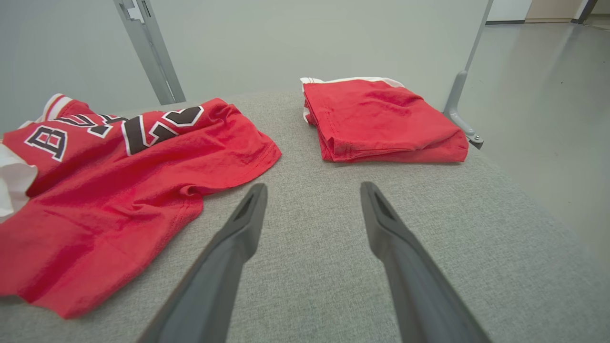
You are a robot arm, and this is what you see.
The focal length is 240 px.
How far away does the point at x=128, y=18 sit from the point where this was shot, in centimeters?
50.1 cm
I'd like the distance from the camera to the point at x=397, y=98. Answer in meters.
0.299 m
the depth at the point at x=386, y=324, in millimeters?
153 mm
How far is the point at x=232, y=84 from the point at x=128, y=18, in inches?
10.5 in
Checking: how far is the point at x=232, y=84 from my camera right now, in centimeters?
66.1 cm
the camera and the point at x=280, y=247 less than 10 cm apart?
no
